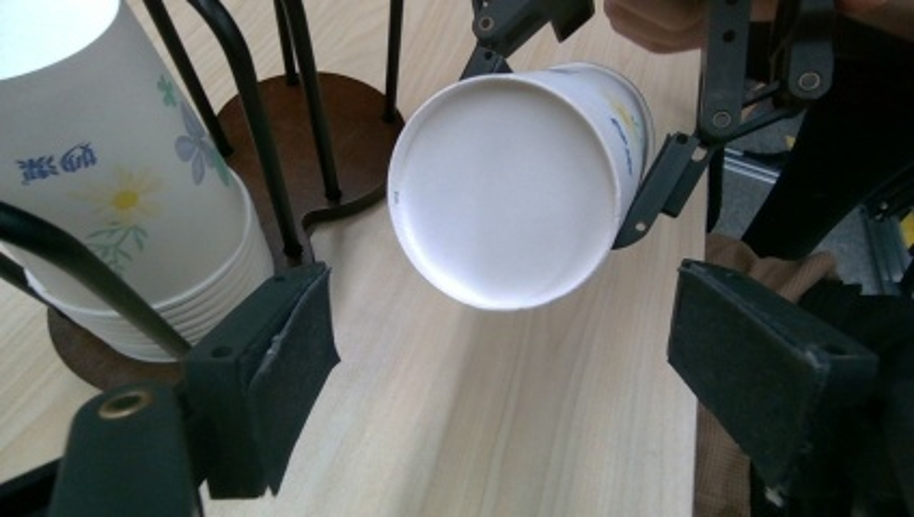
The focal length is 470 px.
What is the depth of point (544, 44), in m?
0.352
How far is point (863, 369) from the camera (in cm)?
5.9
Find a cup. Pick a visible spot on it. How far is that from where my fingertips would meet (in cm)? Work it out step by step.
Where the fingertips would meet: at (499, 285), depth ≈ 11.2 cm
Cup: at (524, 147), depth ≈ 9.9 cm
Forward = object depth - fingertip depth = 9.9 - 11.2 = -1.3 cm
Right of the fingertips ≈ 0.4 cm
Down from the fingertips ≈ -3.0 cm
Distance = sqrt(forward^2 + right^2 + down^2) = sqrt((-1.3)^2 + 0.4^2 + (-3.0)^2) = 3.3 cm
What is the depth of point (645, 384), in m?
0.218
